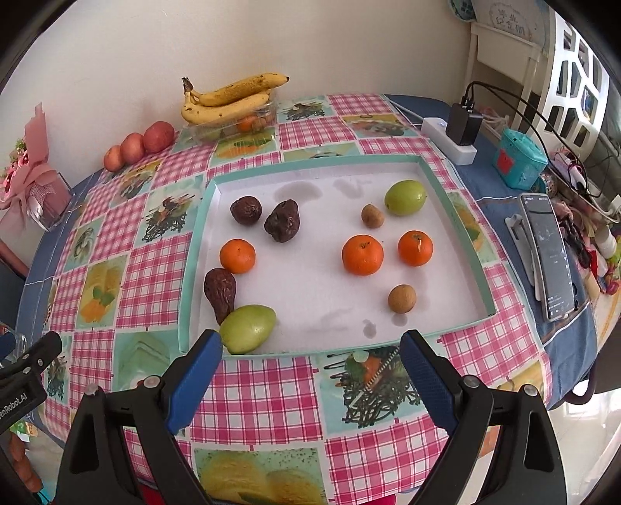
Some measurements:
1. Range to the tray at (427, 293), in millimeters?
about 214 mm
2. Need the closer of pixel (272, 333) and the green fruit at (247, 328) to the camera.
the green fruit at (247, 328)
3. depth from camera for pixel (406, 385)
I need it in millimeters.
about 175 mm
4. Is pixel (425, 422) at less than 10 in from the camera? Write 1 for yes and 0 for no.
1
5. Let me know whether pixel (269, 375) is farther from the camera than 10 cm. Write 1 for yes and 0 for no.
1
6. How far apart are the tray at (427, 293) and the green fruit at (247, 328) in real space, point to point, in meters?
about 0.170 m
